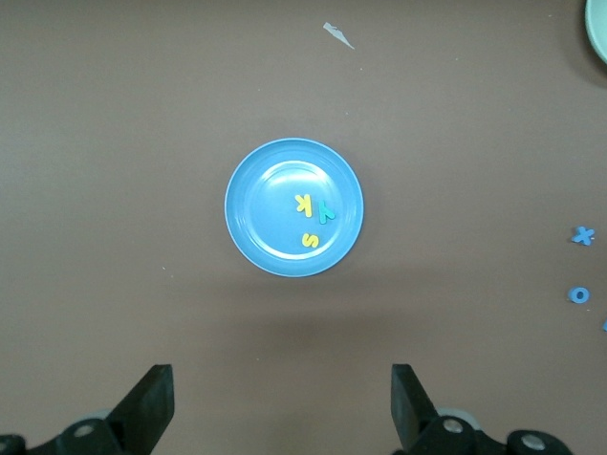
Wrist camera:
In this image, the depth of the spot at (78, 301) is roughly 58 cm.
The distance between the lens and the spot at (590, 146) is 52 cm.
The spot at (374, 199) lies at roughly 54 cm from the camera.
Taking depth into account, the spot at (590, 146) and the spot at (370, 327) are 41 cm apart.
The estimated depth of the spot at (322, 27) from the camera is 53 cm.
